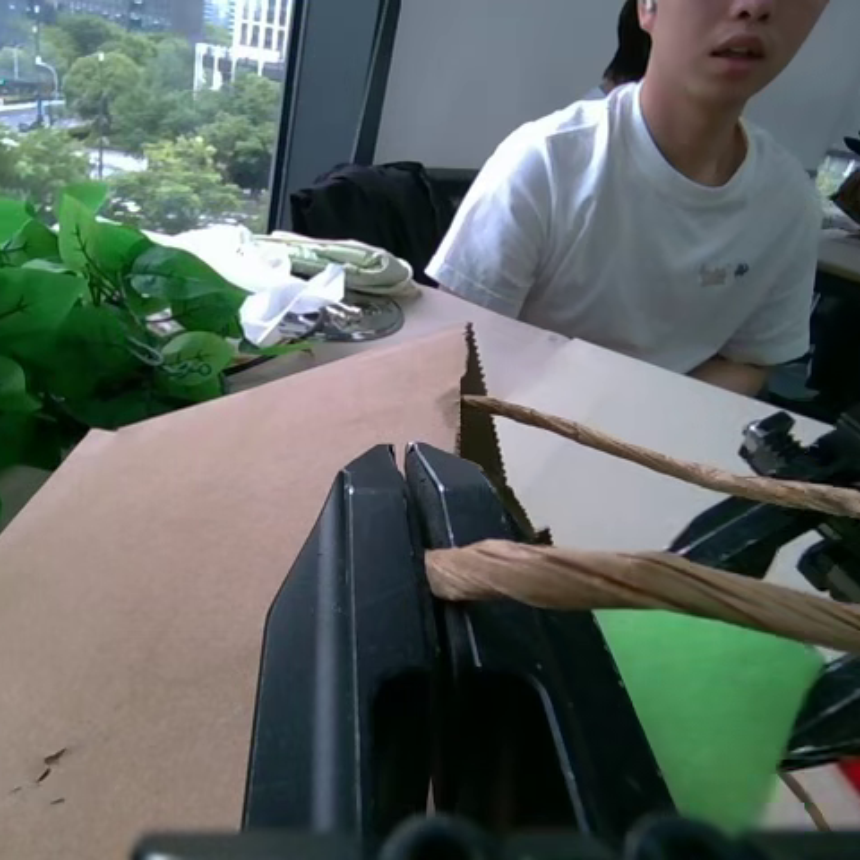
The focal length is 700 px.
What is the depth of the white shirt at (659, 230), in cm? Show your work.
True span ≈ 43.2 cm
Edge pixels: (482, 169), (812, 283)
Span in the image = sqrt((812 - 482)^2 + (283 - 169)^2) = 349 px
Distance = focal length * true span / span in the image = 700 * 43.2 / 349 = 86.6 cm
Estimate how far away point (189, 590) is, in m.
0.148
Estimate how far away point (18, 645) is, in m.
0.153
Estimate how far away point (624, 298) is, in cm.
85.3
